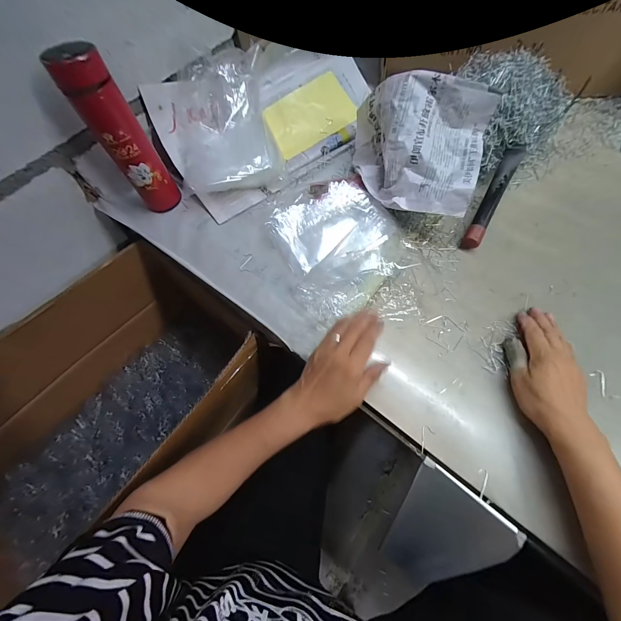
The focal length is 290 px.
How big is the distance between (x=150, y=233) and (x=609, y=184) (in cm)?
83.4

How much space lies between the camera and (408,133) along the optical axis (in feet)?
1.42

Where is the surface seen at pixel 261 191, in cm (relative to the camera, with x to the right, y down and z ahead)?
(-9.4, -22.6, 54.9)

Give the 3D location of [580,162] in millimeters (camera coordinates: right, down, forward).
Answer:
(509, -279, 545)

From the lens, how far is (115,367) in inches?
26.47

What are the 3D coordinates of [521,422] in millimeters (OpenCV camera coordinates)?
(251, 133, 343)

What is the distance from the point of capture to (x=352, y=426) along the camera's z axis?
3.242 feet

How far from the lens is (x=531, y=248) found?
1.531ft

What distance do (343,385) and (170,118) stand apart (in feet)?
1.92

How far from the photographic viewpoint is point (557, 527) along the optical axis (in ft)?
0.99

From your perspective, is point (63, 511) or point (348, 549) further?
point (348, 549)

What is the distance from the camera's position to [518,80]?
44.2 cm

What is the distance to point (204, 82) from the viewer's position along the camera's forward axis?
53.7 cm

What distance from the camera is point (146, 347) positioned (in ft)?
2.30

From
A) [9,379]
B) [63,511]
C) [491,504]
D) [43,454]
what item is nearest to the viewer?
[491,504]

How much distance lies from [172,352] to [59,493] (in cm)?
32.4

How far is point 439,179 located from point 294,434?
0.41 m

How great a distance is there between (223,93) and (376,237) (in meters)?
0.42

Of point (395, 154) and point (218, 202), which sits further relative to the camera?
point (218, 202)

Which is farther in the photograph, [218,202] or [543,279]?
[218,202]

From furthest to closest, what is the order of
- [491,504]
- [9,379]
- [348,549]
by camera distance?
[348,549]
[9,379]
[491,504]

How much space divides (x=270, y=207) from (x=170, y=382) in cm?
45.9

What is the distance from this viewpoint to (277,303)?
1.424 feet
